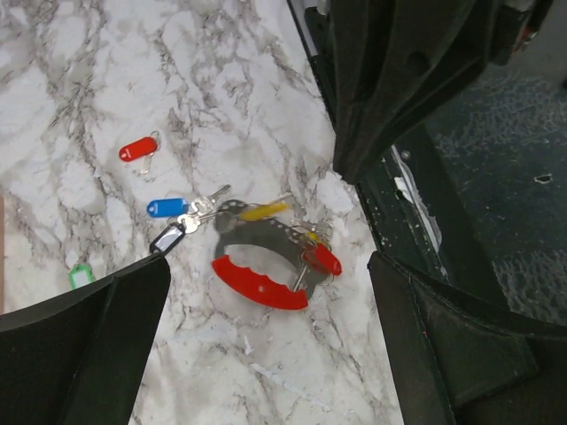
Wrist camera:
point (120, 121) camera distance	0.451 m
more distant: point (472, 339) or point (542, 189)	point (542, 189)
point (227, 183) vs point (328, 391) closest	point (328, 391)
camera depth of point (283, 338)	0.376 m
